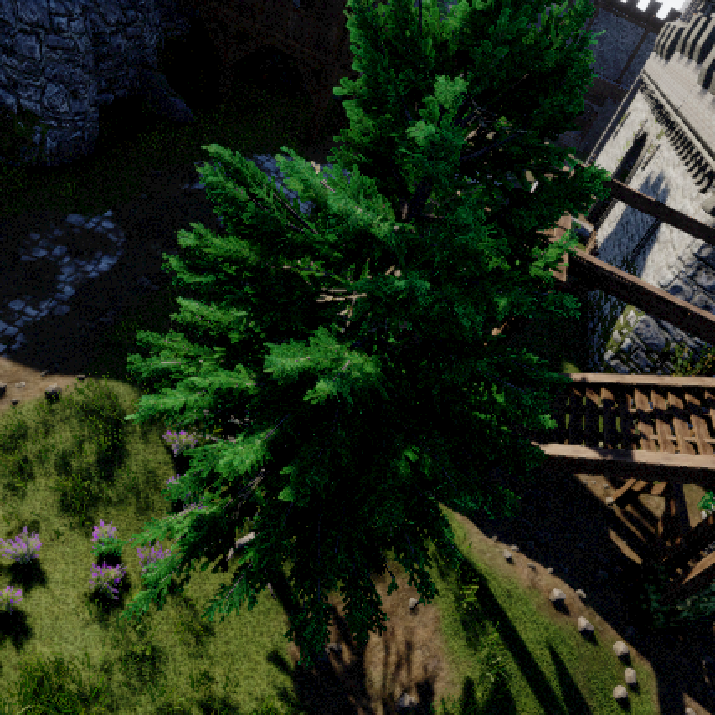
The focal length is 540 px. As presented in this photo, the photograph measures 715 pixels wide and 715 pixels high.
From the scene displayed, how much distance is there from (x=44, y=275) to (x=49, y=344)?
2149 millimetres

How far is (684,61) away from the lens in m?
29.6

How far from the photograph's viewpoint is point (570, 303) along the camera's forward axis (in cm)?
444

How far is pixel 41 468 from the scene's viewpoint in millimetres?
10788

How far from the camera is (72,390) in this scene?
1199cm

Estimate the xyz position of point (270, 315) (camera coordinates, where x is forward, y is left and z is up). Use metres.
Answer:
(5.48, 0.87, 0.41)

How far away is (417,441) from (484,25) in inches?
151

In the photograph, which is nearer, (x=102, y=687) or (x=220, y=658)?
(x=102, y=687)

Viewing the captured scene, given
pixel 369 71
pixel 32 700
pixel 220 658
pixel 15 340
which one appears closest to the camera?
pixel 369 71

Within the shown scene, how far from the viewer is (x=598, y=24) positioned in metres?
53.0

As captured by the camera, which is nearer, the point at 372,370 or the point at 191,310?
the point at 372,370

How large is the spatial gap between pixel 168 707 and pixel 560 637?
7404 millimetres

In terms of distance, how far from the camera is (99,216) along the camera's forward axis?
1521 cm

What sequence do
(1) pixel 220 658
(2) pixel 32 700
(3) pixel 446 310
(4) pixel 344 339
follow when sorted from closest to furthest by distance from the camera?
(3) pixel 446 310
(4) pixel 344 339
(2) pixel 32 700
(1) pixel 220 658

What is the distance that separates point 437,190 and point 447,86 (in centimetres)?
209

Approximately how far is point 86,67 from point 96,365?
918cm

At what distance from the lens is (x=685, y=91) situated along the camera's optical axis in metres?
26.1

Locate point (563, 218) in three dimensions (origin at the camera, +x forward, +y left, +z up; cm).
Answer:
(921, -358, 239)

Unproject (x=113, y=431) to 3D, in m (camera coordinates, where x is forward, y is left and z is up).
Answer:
(11.43, 5.11, -1.57)

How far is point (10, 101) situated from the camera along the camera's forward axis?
15.3 m

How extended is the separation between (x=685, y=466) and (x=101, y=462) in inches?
470

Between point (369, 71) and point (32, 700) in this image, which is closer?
point (369, 71)

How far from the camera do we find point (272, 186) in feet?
18.2
